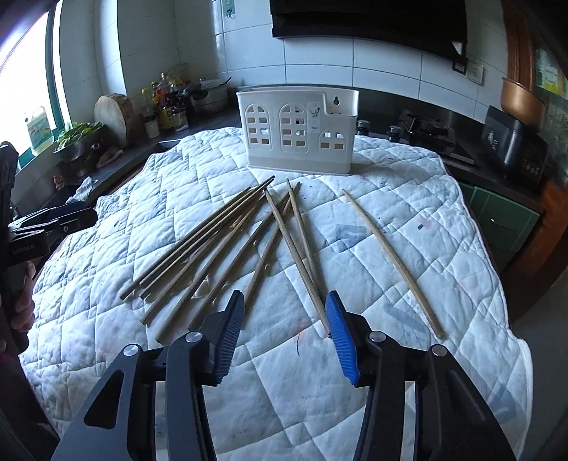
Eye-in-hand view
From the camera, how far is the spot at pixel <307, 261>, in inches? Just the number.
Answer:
8.9
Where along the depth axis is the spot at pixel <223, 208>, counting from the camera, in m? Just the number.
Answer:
0.291
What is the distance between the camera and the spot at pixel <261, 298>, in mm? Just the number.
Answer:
197
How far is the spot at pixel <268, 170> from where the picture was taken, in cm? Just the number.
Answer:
37.0
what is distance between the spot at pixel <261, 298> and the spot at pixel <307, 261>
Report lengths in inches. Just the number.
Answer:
2.4
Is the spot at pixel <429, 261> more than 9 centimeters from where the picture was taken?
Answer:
Yes.
